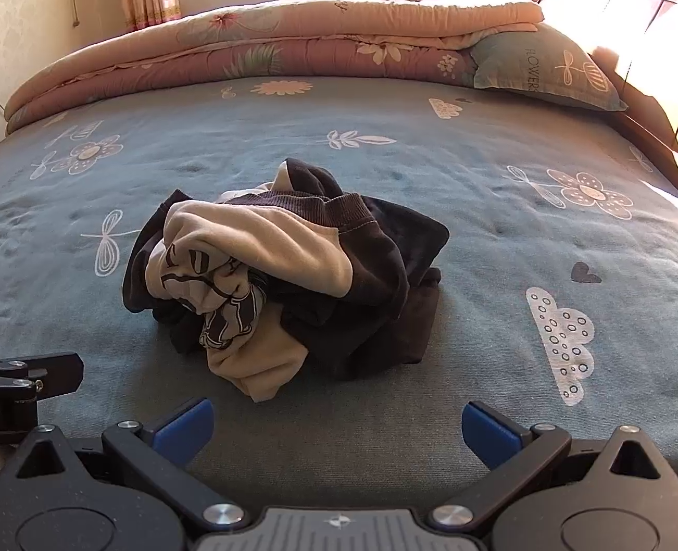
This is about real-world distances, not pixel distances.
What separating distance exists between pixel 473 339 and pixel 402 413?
0.315 feet

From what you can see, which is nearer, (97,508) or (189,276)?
(97,508)

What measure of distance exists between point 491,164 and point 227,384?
0.508m

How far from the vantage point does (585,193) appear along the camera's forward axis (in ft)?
1.720

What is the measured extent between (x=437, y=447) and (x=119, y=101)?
120.7 centimetres

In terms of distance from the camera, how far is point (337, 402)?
0.278 meters

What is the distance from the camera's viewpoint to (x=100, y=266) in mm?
394

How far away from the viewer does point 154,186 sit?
1.721ft

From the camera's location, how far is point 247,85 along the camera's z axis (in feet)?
2.989

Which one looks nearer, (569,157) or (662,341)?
(662,341)

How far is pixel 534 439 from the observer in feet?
0.273

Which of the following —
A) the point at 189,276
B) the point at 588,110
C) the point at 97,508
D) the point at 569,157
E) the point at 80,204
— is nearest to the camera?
the point at 97,508

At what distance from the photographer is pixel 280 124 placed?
2.241 ft

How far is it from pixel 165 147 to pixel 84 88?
0.760m

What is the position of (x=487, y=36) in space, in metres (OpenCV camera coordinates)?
(0.405, -0.674, 0.873)

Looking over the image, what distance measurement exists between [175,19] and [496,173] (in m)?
2.478

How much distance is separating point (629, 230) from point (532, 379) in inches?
13.79

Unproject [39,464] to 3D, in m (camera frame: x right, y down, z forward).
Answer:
(-0.069, 0.041, 0.061)

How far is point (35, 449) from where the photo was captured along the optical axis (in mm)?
61

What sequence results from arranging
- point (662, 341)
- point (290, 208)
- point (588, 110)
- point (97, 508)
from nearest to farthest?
point (97, 508)
point (290, 208)
point (662, 341)
point (588, 110)

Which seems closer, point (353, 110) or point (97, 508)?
point (97, 508)

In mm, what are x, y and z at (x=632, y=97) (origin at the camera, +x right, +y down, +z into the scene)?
(766, -495, 726)

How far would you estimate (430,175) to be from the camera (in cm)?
53.1
